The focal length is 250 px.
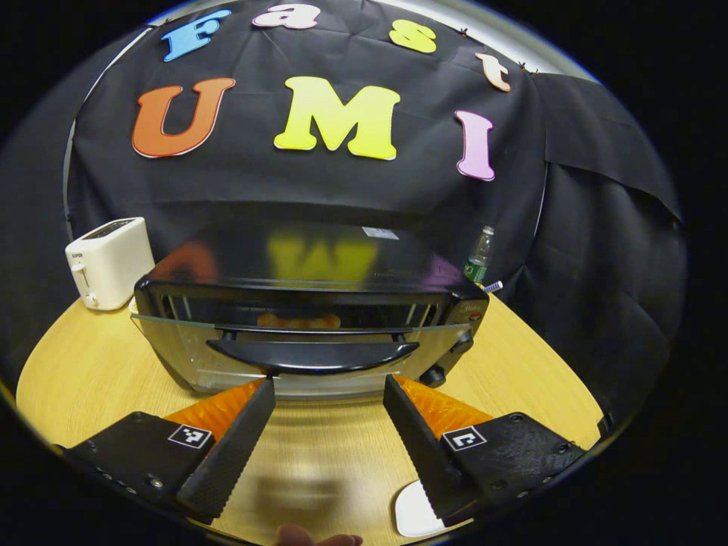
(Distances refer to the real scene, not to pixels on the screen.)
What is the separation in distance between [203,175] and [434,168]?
0.621 m

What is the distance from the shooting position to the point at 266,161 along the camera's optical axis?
500 mm

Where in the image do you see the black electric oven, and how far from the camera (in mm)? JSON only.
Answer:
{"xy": [309, 303], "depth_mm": 166}

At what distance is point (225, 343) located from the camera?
5.06 inches

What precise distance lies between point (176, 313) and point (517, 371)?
0.498 metres

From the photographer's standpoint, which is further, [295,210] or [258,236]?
[295,210]

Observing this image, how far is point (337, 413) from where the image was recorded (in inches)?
9.46

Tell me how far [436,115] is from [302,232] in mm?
628

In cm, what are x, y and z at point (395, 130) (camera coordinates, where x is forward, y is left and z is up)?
(55.3, -9.7, 44.2)

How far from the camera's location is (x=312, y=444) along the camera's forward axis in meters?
0.194

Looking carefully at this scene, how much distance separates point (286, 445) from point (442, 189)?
2.426ft

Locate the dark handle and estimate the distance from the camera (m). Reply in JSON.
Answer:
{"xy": [312, 355], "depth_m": 0.139}

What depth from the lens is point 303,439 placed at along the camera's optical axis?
0.649 feet

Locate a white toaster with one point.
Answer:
[109,262]

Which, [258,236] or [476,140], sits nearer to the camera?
[258,236]

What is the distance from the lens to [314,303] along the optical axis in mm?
167

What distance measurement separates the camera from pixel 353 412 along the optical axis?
0.809 feet

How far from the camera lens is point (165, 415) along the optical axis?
0.531 feet

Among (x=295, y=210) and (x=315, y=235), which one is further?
(x=295, y=210)

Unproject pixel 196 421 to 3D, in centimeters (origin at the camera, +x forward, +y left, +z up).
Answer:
(6.7, 7.1, -7.4)
